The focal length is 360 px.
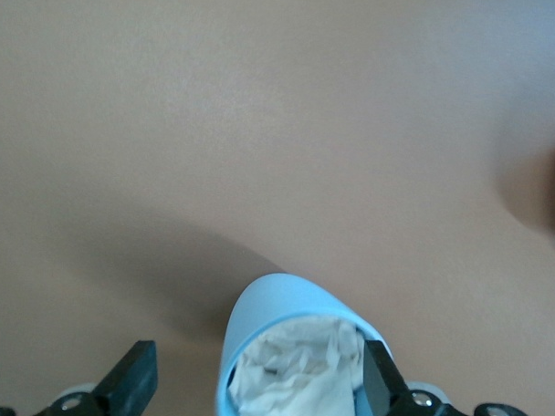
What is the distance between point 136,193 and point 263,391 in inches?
5.65

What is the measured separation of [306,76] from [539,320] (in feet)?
0.891

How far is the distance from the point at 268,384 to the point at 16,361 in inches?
6.80

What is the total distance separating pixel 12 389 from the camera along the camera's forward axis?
23.0cm

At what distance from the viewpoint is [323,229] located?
9.91 inches

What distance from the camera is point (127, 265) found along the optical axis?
0.768 ft

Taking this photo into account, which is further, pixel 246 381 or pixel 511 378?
pixel 511 378

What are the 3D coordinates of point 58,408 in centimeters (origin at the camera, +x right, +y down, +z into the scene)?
(-6.3, 5.8, 10.2)

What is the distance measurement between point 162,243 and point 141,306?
4.6 centimetres

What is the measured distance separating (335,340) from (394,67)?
189 mm

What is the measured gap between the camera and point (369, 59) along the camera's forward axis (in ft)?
0.808

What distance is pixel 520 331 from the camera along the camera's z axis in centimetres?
28.3

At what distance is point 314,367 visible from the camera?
17.8 centimetres

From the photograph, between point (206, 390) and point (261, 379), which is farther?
point (206, 390)

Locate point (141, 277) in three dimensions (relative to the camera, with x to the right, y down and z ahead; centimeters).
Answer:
(-9.1, 4.7, 23.6)

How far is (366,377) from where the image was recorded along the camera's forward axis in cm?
14.2

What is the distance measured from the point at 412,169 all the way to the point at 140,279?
20.6cm

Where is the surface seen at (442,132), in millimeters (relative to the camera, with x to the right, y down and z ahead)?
(121, -55, 259)

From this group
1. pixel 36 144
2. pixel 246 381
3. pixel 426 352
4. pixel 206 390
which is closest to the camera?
pixel 246 381

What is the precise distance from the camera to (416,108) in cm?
25.4

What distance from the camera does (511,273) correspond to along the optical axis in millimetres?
277

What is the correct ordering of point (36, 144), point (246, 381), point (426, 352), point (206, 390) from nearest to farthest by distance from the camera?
point (246, 381), point (36, 144), point (206, 390), point (426, 352)

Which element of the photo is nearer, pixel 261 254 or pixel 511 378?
pixel 261 254
